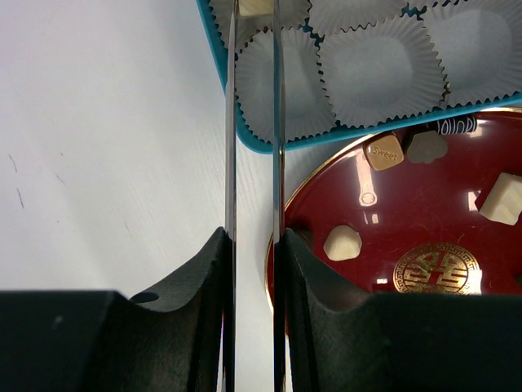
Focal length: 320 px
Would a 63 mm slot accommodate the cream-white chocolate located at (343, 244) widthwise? Yep
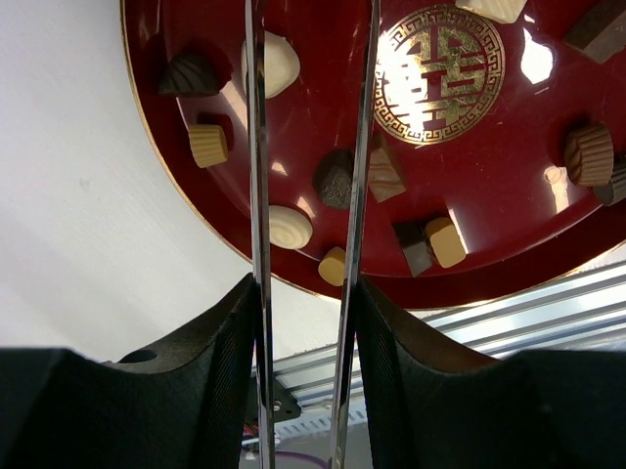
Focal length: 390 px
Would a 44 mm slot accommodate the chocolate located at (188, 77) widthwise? Yep
